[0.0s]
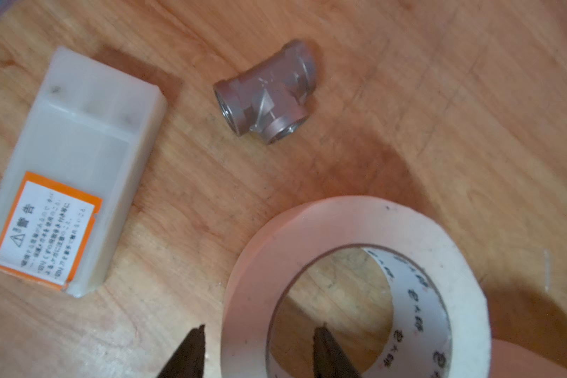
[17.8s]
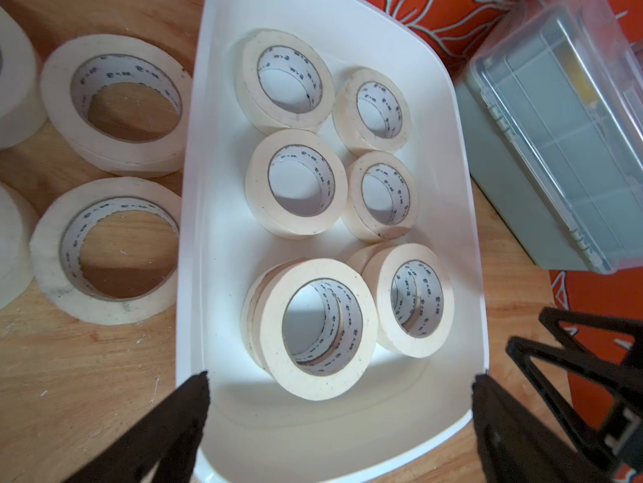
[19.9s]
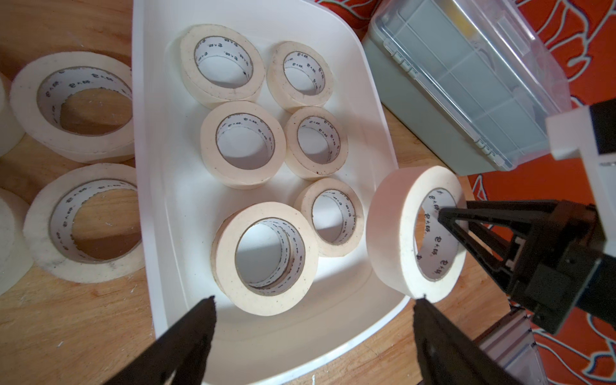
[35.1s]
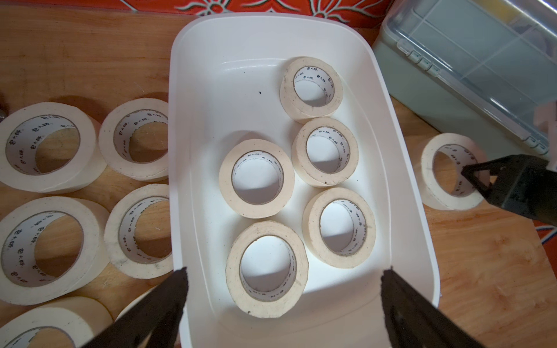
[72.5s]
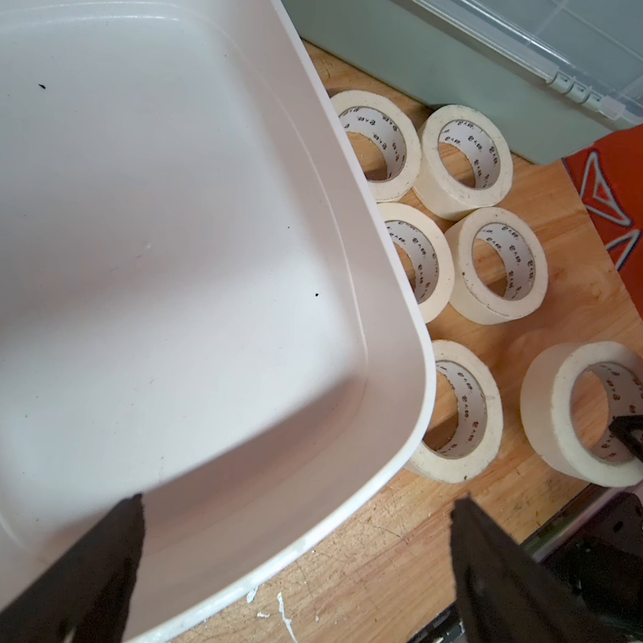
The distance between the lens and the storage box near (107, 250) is 30.1 cm.
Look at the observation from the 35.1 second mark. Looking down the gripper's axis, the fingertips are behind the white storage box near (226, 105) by 30.1 cm.
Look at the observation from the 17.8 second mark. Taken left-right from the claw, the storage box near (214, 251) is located 12.4 cm left.
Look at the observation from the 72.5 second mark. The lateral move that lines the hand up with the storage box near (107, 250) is 15.3 cm left.
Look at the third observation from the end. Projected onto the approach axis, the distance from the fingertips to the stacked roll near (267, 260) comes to 16.6 cm.
